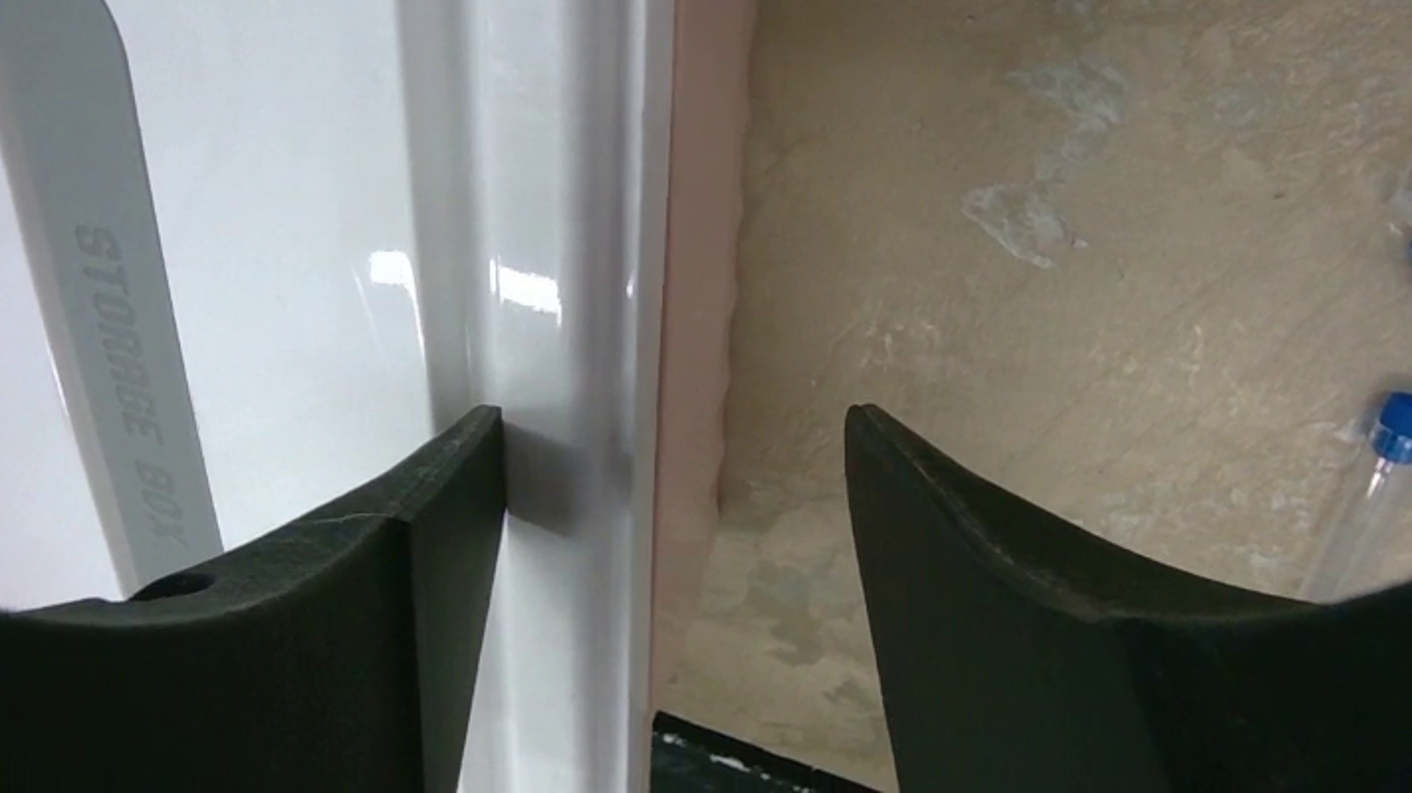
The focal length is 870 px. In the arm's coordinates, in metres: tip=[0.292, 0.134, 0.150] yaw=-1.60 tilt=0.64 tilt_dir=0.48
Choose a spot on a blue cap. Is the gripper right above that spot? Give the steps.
Blue cap: at (1409, 421)
Spot straight below the gripper: (677, 419)
Error right in the image ≈ 0.160 m
Error up in the image ≈ -0.036 m
Image right, in the arm's axes = (cos(yaw), sin(yaw)) = (cos(-1.60), sin(-1.60)) = (-0.029, -1.000)
Image up, in the arm's axes = (-sin(yaw), cos(yaw)) = (1.000, -0.029)
Move = error right × image right + error up × image up = 0.160 × (-0.029, -1.000) + (-0.036) × (1.000, -0.029) = (-0.041, -0.159) m
Target = tip + move = (0.292, 0.134) + (-0.041, -0.159) = (0.251, -0.025) m
Length of the move = √((-0.041)² + (-0.159)²) = 0.164 m
Lined up (within 0.02 m)? 0.164 ≥ 0.02, so no
